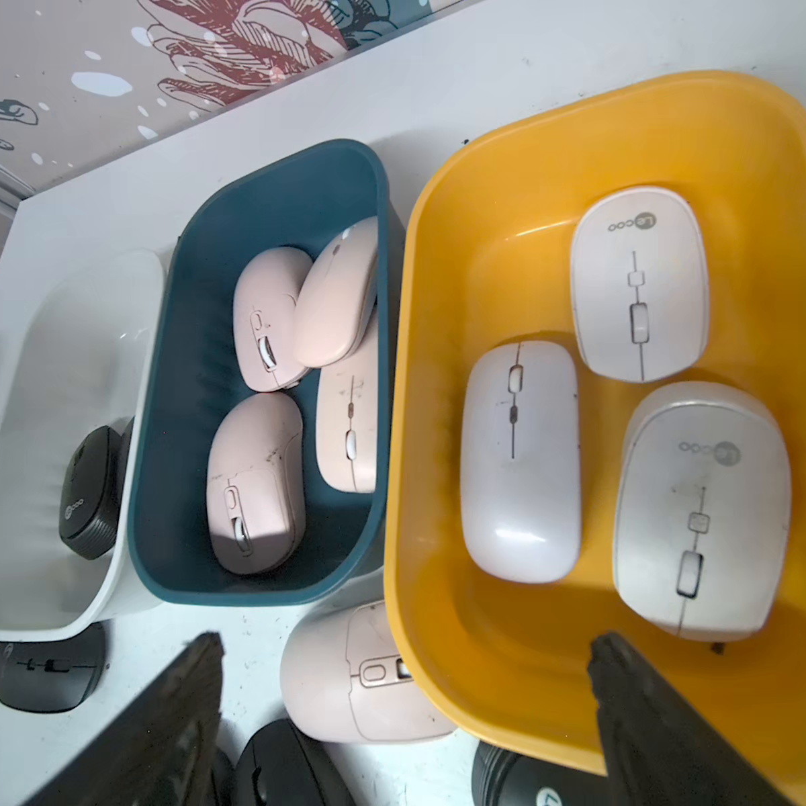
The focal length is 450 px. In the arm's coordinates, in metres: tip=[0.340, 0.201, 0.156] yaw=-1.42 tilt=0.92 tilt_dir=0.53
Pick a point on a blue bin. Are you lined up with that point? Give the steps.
Blue bin: pixel (267, 174)
Going straight down, the gripper lands at: (537, 618)
Gap right in the image: about -0.136 m
Gap up in the image: about 0.244 m
Image right, in the arm's axes = (cos(yaw), sin(yaw)) = (cos(-1.42), sin(-1.42)) = (0.150, -0.989)
Image up, in the arm's axes = (-sin(yaw), cos(yaw)) = (0.989, 0.150)
Move = gap right * image right + gap up * image up = -0.136 * (0.150, -0.989) + 0.244 * (0.989, 0.150) = (0.221, 0.171) m
Goal = tip + move = (0.340, 0.201) + (0.221, 0.171) = (0.561, 0.372) m
Length of the move = sqrt(0.221^2 + 0.171^2) = 0.279 m
Lined up (within 0.02 m)? 0.279 >= 0.02, so no
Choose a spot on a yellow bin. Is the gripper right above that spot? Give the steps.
Yellow bin: pixel (638, 112)
Going straight down, the gripper lands at: (537, 618)
Gap right in the image: about 0.075 m
Gap up in the image: about 0.198 m
Image right, in the arm's axes = (cos(yaw), sin(yaw)) = (cos(-1.42), sin(-1.42)) = (0.150, -0.989)
Image up, in the arm's axes = (-sin(yaw), cos(yaw)) = (0.989, 0.150)
Move = gap right * image right + gap up * image up = 0.075 * (0.150, -0.989) + 0.198 * (0.989, 0.150) = (0.207, -0.044) m
Goal = tip + move = (0.340, 0.201) + (0.207, -0.044) = (0.547, 0.157) m
Length of the move = sqrt(0.207^2 + (-0.044)^2) = 0.212 m
Lined up (within 0.02 m)? 0.212 >= 0.02, so no
